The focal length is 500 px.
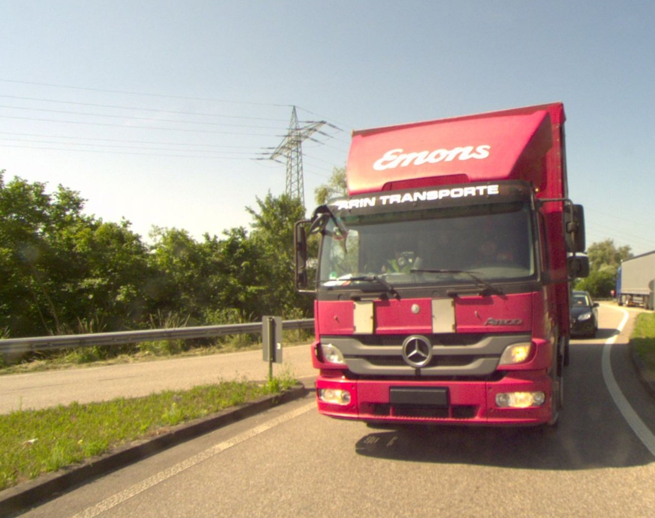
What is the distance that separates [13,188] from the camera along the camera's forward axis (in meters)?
18.3

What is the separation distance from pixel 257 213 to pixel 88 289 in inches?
461

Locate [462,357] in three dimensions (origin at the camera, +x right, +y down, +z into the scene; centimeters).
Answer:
(114, 81, 392)

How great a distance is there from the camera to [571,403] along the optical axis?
647cm

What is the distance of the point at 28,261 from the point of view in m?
19.3

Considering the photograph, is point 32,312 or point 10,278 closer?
point 10,278

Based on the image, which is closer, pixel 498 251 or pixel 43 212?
pixel 498 251

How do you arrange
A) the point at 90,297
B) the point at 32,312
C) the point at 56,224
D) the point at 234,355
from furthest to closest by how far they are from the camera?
the point at 32,312
the point at 90,297
the point at 56,224
the point at 234,355

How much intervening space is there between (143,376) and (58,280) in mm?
11931

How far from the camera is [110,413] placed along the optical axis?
7545 mm

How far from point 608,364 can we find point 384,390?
24.9ft

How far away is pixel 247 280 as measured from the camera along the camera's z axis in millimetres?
26210

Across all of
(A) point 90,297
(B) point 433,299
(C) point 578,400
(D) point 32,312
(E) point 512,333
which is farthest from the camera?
(D) point 32,312

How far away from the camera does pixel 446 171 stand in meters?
4.68

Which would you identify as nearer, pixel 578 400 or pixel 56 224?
pixel 578 400

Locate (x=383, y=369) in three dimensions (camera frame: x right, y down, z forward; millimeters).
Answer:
(526, 954, 4219)

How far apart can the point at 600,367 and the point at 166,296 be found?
1729cm

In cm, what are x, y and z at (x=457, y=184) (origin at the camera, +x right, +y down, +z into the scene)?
(125, -70, 453)

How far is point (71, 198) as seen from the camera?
19914 mm

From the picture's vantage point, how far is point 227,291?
76.5 ft

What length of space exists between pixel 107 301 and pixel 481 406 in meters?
20.0

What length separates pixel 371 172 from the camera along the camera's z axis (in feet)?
17.5

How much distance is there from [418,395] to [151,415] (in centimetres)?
442
